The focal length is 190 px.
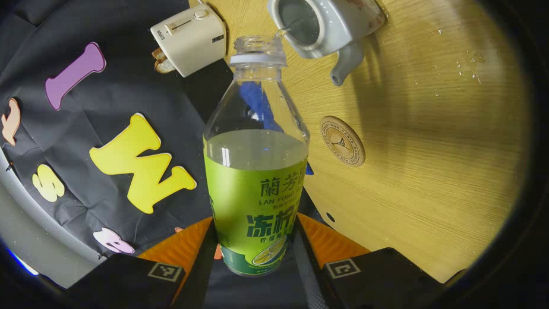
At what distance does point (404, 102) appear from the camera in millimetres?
151

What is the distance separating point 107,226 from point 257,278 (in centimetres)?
75.8

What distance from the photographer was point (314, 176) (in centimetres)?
57.3

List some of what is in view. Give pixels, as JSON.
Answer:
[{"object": "table", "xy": [435, 130]}]

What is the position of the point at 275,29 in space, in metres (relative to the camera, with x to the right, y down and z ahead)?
(0.009, -0.211, 0.226)

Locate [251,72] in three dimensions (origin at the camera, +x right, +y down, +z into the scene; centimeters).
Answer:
(-1.0, -4.4, 8.2)

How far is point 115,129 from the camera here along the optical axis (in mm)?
448

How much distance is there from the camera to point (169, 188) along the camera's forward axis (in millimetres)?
574

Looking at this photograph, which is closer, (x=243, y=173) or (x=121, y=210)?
(x=243, y=173)

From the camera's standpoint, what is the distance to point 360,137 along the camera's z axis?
0.260 m

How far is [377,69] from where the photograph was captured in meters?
0.152

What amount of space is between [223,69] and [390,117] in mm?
500

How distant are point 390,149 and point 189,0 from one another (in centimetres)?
65.4

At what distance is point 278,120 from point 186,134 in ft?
1.720

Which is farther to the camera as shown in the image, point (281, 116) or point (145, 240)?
point (145, 240)

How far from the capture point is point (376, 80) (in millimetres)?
165

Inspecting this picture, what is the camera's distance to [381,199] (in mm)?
305

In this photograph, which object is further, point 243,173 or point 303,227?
point 303,227
